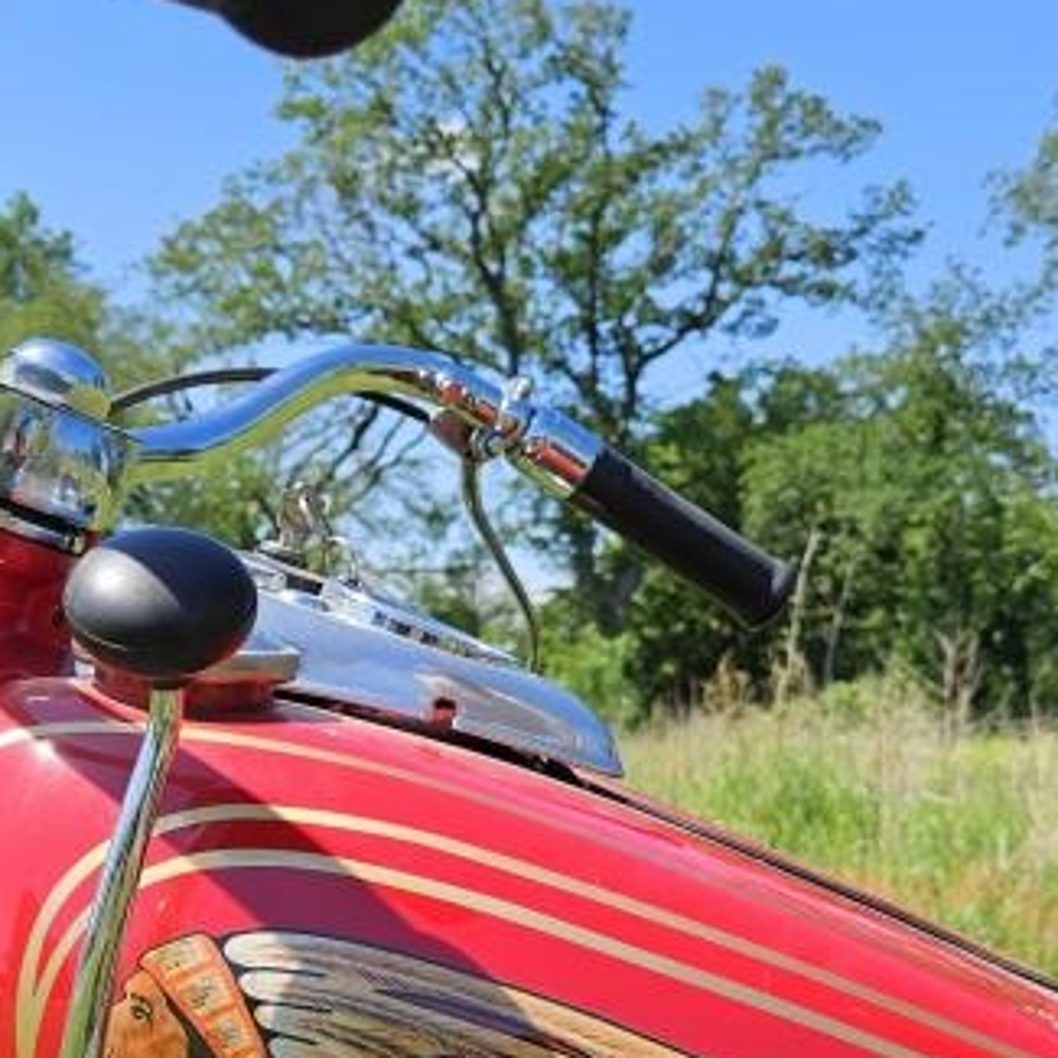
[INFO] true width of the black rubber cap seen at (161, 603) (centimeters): 6
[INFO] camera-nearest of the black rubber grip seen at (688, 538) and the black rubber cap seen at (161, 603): black rubber cap
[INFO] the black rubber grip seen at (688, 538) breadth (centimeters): 3
